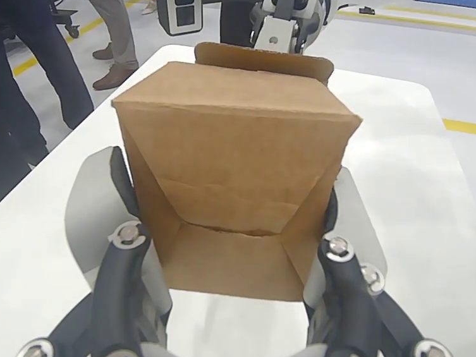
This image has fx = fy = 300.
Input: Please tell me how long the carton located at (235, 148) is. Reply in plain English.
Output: Best guess, 10.4 cm.
